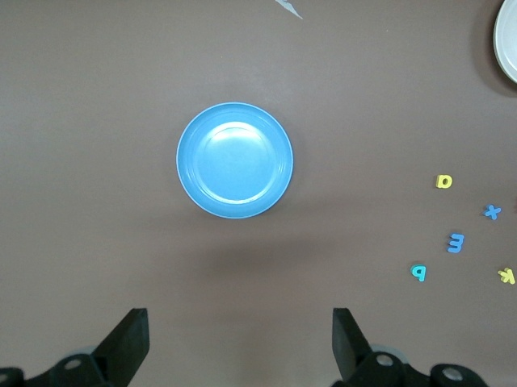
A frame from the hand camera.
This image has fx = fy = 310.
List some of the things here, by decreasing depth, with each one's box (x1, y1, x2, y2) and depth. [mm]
blue letter: [448, 234, 464, 253], 589 mm
yellow letter: [436, 175, 452, 189], 570 mm
blue plate: [176, 102, 293, 218], 549 mm

